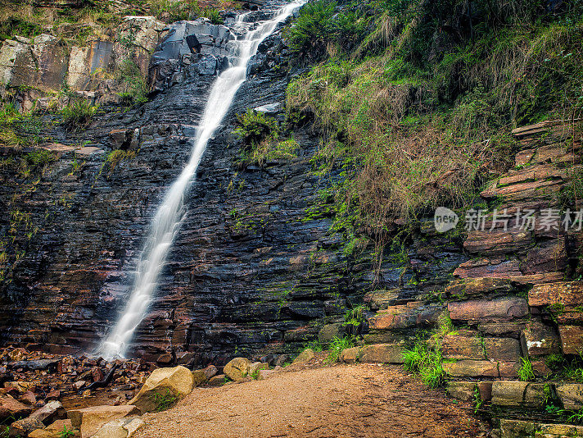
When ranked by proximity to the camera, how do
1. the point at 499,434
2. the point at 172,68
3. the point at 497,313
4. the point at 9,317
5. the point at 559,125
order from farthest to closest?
the point at 172,68 > the point at 9,317 > the point at 559,125 > the point at 497,313 > the point at 499,434

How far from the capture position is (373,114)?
806 cm

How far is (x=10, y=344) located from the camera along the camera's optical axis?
8656mm

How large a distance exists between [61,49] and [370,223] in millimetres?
16603

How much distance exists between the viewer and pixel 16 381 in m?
6.82

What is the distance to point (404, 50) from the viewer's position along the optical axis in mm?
8611

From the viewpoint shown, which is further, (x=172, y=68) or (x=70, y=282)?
(x=172, y=68)

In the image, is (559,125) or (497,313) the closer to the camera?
(497,313)

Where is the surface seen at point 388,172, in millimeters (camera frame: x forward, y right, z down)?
(6857, 1860, -887)

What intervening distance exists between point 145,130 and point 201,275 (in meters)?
7.00

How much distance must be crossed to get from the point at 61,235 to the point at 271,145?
6.60 meters

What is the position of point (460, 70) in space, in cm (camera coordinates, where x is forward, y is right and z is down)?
(709, 334, -294)

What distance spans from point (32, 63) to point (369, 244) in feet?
54.4

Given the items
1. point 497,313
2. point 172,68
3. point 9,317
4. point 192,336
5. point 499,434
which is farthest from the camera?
point 172,68

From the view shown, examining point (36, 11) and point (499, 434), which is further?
point (36, 11)

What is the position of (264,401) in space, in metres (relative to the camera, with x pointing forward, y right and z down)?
(4.16, -0.31, 2.13)

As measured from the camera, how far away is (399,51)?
894 cm

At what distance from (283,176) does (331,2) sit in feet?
25.9

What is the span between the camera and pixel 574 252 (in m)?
3.87

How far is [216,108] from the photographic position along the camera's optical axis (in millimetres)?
13428

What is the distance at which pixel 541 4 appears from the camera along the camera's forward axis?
6.46 metres

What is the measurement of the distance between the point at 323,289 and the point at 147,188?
6926 mm

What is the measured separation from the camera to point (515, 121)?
19.3 feet
